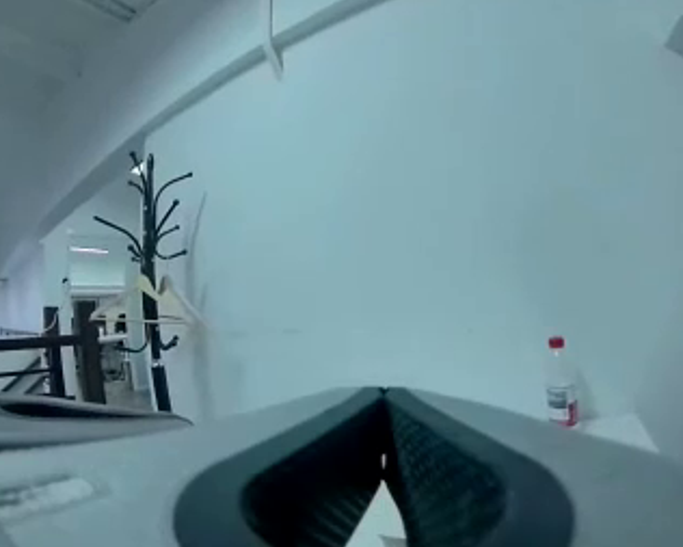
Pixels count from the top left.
1. What's the camera depth reading for pixel (219, 104)? [metres]
Estimated at 1.4 metres.
2. What's the camera depth reading for pixel (100, 124)? [metres]
Estimated at 2.2 metres.
3. What's the camera depth reading for pixel (204, 81)? [metres]
Estimated at 1.4 metres.
4. What's the camera depth reading for pixel (87, 204)? [metres]
Estimated at 3.3 metres.
5. What's the camera depth reading for pixel (392, 342)? [metres]
Estimated at 0.9 metres.
6. What's the camera depth reading for pixel (232, 154)? [metres]
Estimated at 1.3 metres.
7. I'd like to know the distance between pixel (100, 124) and pixel (87, 204). [metres]
About 1.5 metres.
8. Depth to pixel (199, 100), please. [metres]
It's about 1.5 metres away.
